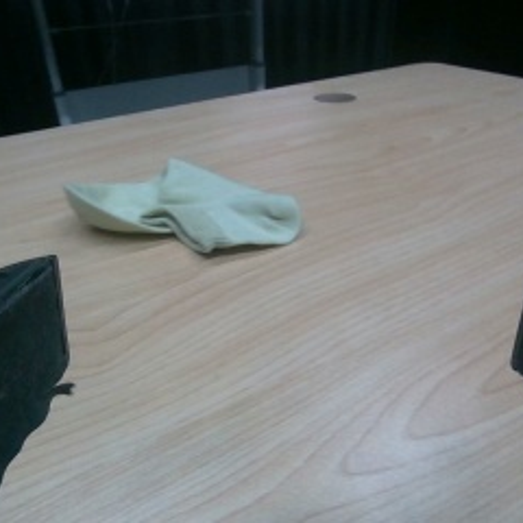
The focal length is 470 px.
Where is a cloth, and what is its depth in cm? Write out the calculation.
Position in the image: (219, 212)
Edges: (94, 183), (297, 232)
Span in the image = √((297 - 94)² + (232 - 183)²) = 209 px
Real span ≈ 13.8 cm
Distance from the camera = focal length · real span / span in the image = 470 · 13.8 / 209 = 31.0 cm
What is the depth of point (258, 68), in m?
1.78
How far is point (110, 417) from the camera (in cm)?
17.9
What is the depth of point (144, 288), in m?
0.25
